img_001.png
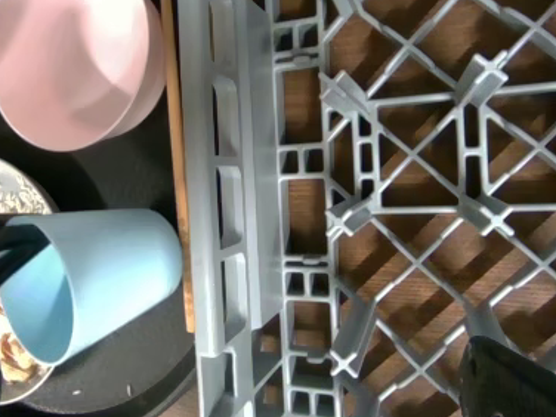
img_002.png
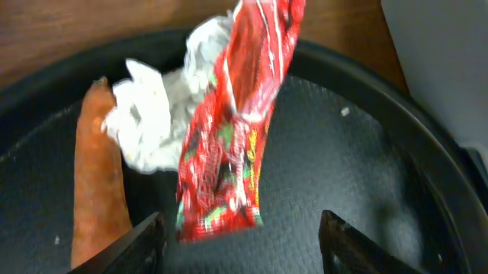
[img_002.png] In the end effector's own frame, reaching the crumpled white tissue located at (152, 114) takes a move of 4.8 centimeters left, 2.5 centimeters up and 5.3 centimeters forward.
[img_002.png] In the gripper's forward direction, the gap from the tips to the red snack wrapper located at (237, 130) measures 4.6 centimeters.
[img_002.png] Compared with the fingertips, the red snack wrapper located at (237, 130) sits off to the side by 0.3 centimeters left.
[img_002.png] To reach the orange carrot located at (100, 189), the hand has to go left.
